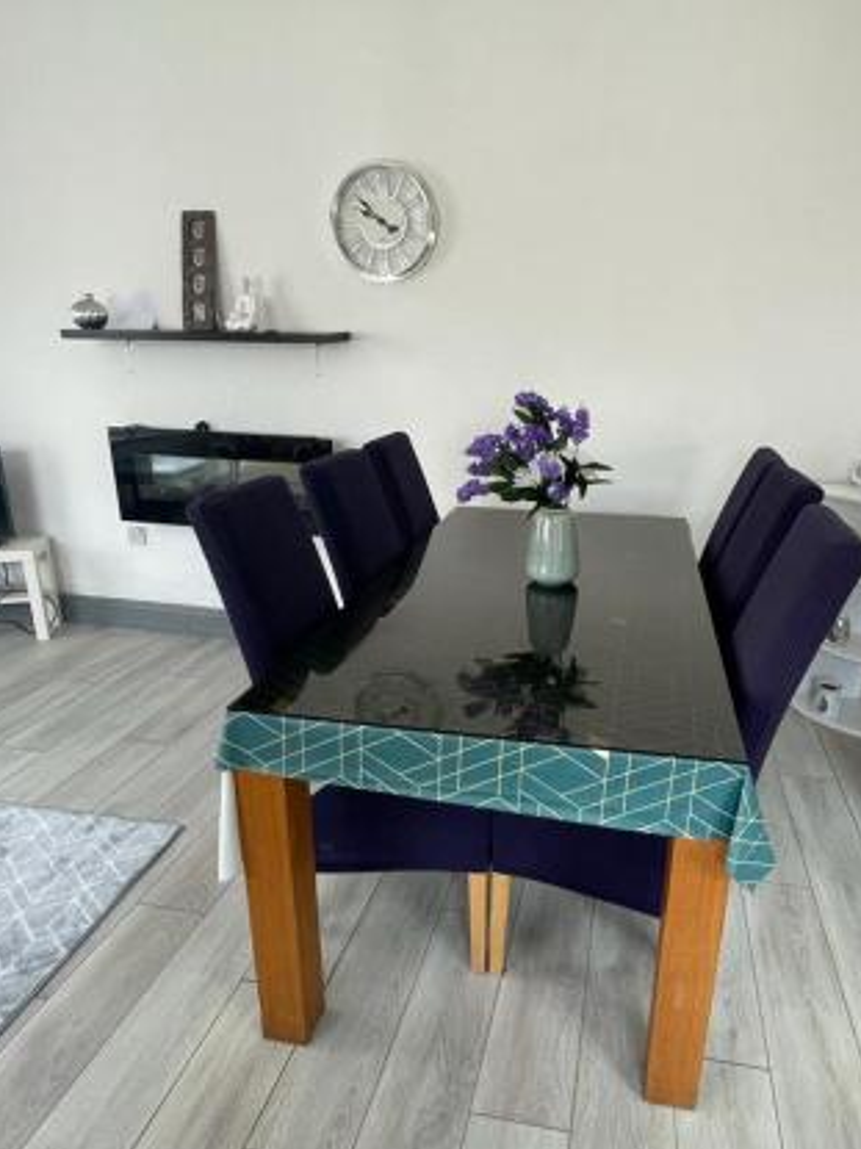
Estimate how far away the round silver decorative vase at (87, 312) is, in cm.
302.0
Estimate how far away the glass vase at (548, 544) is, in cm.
173.0
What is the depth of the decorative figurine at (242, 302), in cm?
297.9
